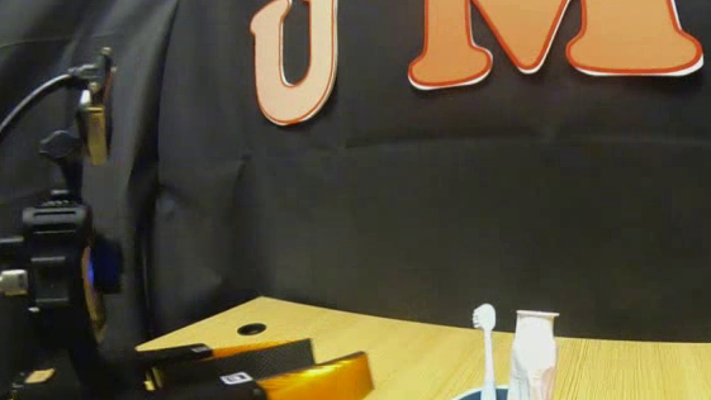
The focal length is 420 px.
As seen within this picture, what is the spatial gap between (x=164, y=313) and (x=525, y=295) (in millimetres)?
755

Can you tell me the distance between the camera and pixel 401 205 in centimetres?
56.6

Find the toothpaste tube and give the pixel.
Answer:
(531, 377)

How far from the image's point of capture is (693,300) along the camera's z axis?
32.9 centimetres

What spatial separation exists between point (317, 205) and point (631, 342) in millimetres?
523

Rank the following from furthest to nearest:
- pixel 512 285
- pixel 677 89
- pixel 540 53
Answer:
1. pixel 512 285
2. pixel 540 53
3. pixel 677 89

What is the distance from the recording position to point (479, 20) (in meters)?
0.437

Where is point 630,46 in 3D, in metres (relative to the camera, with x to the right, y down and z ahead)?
(0.271, -0.203, 0.333)

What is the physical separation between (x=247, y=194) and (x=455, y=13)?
1.783ft

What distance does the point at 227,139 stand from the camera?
81.5 centimetres

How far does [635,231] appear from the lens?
0.370 meters

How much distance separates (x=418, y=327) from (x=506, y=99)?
14.92 inches

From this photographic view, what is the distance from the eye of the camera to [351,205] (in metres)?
0.625

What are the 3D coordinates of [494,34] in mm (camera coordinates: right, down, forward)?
(147, -230, 429)

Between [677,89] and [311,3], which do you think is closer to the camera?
[677,89]

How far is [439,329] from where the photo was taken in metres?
0.537

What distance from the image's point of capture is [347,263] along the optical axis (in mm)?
656

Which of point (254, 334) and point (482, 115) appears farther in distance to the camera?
point (254, 334)

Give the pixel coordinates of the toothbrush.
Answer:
[486,358]
